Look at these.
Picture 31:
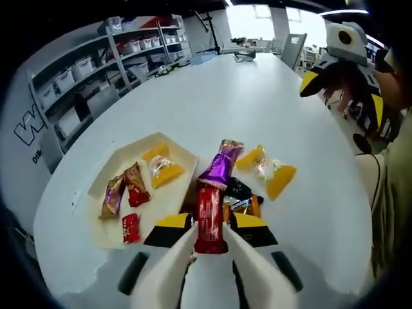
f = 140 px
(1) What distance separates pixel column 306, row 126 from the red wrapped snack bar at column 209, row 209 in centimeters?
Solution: 23.4cm
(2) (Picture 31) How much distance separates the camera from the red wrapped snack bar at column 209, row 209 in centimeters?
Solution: 13.9cm
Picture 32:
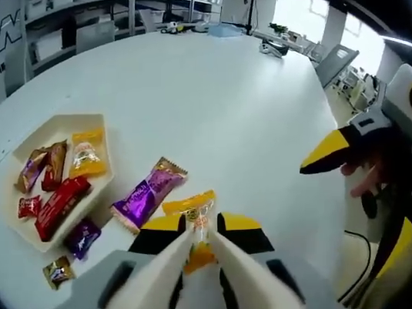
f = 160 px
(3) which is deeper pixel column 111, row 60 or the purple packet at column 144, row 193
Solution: Pixel column 111, row 60
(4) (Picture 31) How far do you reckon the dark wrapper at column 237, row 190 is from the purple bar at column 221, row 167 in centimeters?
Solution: 3.7cm
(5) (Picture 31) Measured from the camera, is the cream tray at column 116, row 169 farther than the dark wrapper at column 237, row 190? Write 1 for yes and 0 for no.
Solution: 1
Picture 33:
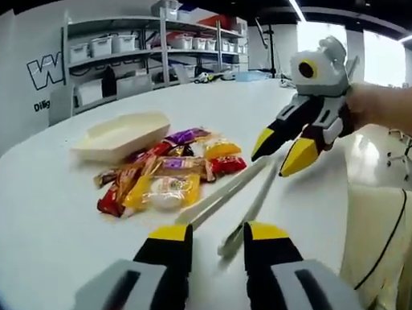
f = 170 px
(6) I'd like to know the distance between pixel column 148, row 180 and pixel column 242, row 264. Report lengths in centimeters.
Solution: 12.4cm
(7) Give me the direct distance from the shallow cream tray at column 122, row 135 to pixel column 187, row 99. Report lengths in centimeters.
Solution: 38.2cm
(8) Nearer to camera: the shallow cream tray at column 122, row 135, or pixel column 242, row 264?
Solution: Pixel column 242, row 264
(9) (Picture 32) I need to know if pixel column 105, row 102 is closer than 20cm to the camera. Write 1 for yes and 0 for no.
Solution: 0
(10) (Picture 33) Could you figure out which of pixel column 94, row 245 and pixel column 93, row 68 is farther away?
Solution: Pixel column 93, row 68
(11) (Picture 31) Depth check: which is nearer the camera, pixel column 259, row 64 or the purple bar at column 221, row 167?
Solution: The purple bar at column 221, row 167
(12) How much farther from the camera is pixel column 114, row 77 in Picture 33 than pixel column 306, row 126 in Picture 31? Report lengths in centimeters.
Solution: 183.0cm
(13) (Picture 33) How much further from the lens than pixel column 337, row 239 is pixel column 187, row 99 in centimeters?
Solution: 56.2cm
